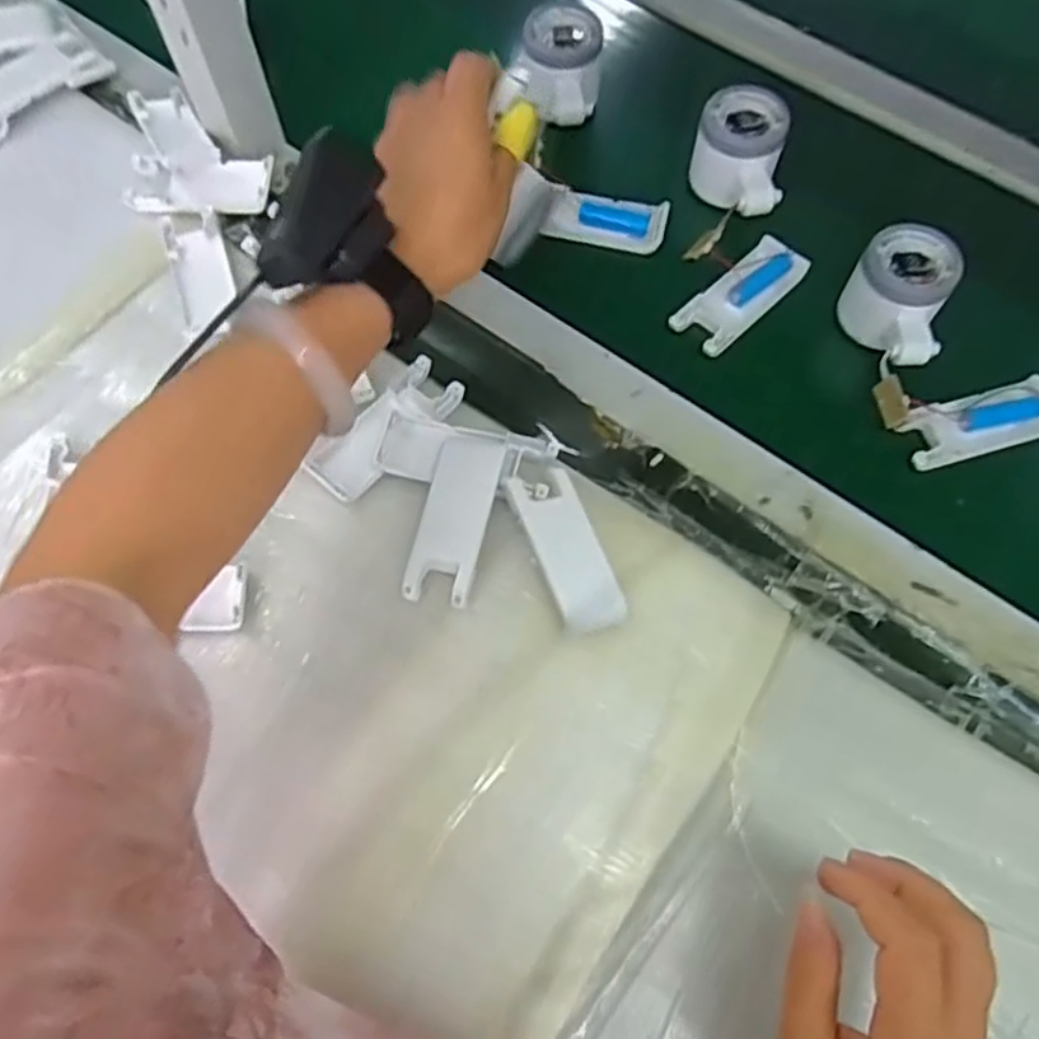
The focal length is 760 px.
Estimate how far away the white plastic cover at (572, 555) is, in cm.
43.1
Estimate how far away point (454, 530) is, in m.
0.438
